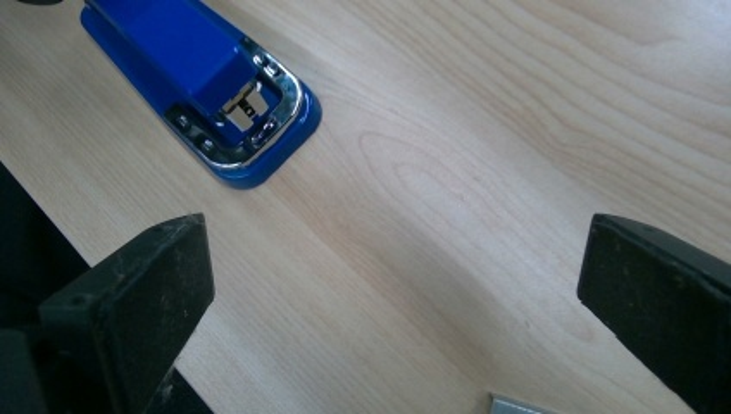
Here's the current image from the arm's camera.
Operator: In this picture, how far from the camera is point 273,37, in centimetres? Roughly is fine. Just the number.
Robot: 19
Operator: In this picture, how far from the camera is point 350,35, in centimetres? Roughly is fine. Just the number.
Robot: 18
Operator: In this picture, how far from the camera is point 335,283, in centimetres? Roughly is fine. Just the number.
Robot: 16
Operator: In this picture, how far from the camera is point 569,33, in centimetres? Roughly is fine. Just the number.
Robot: 17
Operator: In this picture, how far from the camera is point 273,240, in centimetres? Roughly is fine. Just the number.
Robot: 16
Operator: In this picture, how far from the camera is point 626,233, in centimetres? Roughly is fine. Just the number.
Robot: 8
